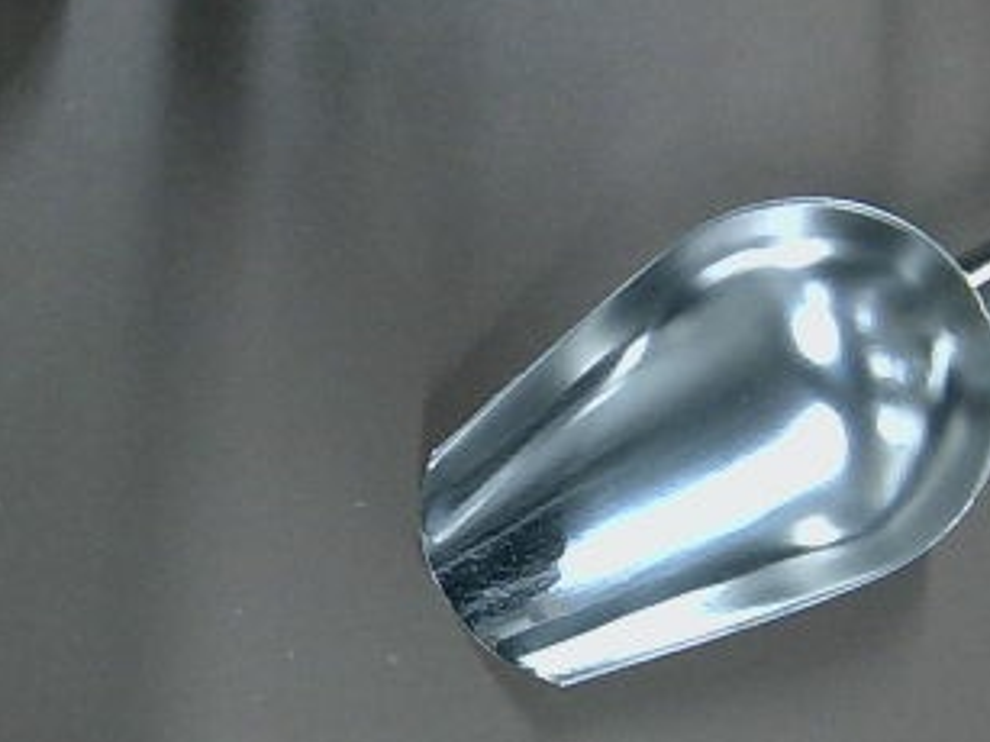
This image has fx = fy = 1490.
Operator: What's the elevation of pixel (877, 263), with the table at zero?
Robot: It's 0.033 metres up.
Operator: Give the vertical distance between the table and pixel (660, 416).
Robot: It's 0.025 metres up.
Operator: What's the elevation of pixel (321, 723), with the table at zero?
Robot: It's 0.000 metres up.
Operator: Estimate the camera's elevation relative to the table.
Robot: It's 0.402 metres up.
